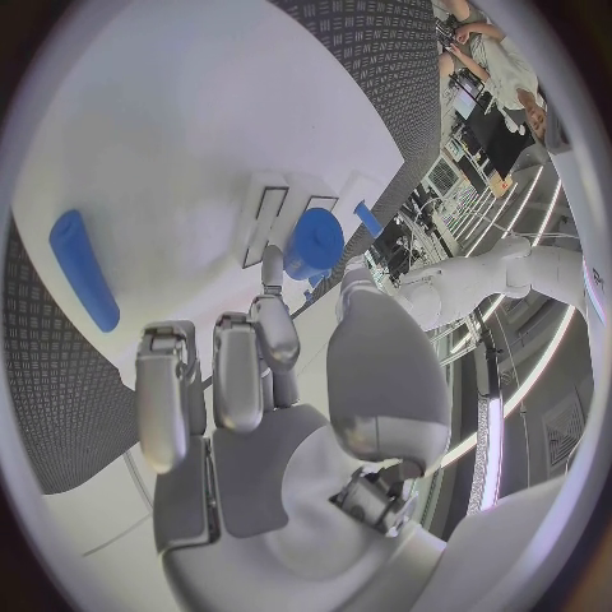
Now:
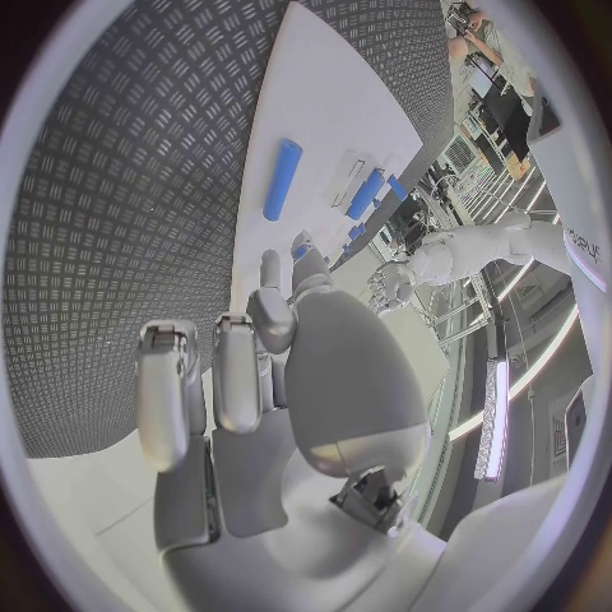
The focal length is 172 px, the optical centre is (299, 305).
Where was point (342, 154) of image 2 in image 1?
[239, 184]
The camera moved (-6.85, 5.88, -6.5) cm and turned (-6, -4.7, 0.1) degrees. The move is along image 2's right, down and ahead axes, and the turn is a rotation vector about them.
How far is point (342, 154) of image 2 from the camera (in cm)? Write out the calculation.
Match in image 1: (239, 184)
Lens distortion: too large to triangulate
Depth ≈ 14.3 cm
